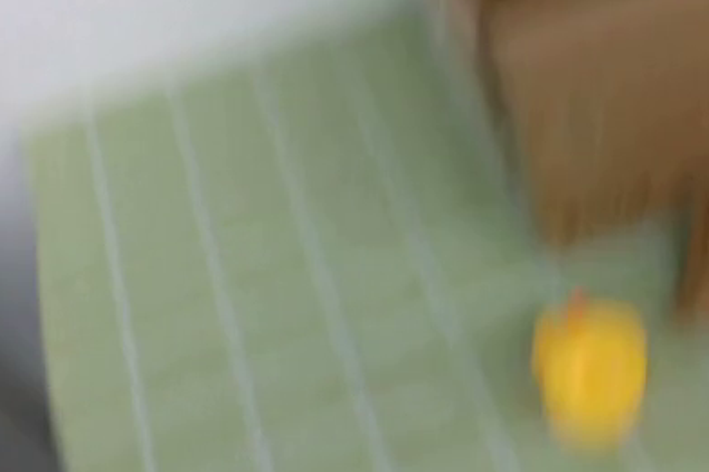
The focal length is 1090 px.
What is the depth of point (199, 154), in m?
0.57
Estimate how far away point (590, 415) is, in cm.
42.6
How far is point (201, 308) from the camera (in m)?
0.51
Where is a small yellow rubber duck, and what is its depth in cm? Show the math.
Pixel: (590, 351)
Opposite edges: (533, 367), (645, 377)
Size in the image = √((645 - 533)² + (377 - 367)²) = 112 px
Actual size ≈ 4.5 cm
Depth = focal length · actual size / size in the image = 1090 · 4.5 / 112 = 43.8 cm
